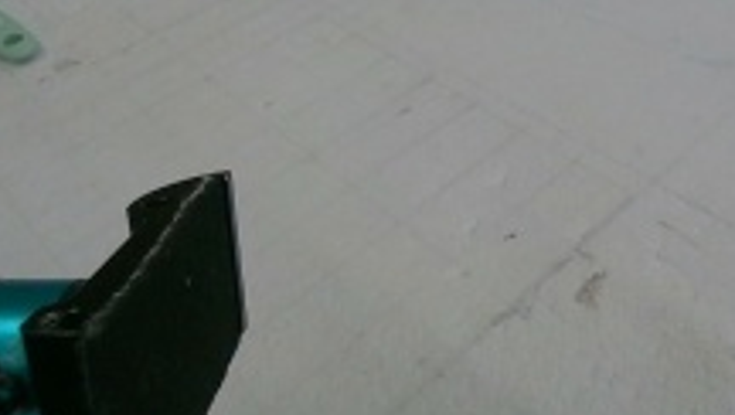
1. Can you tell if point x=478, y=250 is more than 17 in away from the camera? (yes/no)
No
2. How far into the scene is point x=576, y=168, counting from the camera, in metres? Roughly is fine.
Looks like 0.20 m.
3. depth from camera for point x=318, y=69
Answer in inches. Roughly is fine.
10 in.
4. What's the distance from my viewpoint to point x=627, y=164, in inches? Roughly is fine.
It's about 8 in away.
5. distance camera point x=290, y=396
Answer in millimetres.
It's 164 mm away.
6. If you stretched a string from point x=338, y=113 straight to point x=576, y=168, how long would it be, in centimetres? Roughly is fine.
I'd say 8 cm.
